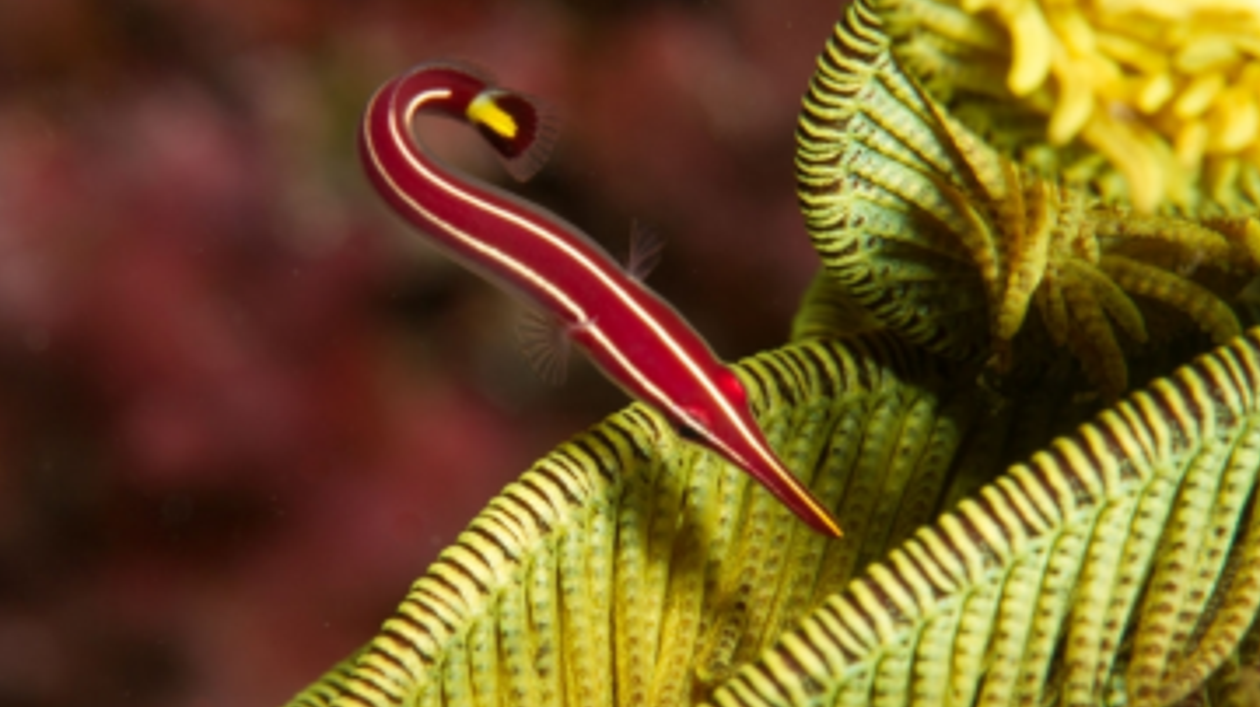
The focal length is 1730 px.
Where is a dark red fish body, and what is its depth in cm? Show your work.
Location: (561, 267)
Opposite edges: (376, 92), (838, 533)
Size in pixels = sqrt((838 - 376)**2 + (533 - 92)**2) = 639 px
True size ~ 3.2 cm
Distance = focal length * true size / size in pixels = 1730 * 3.2 / 639 = 8.7 cm
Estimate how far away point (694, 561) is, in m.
0.093
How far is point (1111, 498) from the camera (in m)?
0.075
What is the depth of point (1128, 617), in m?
0.078
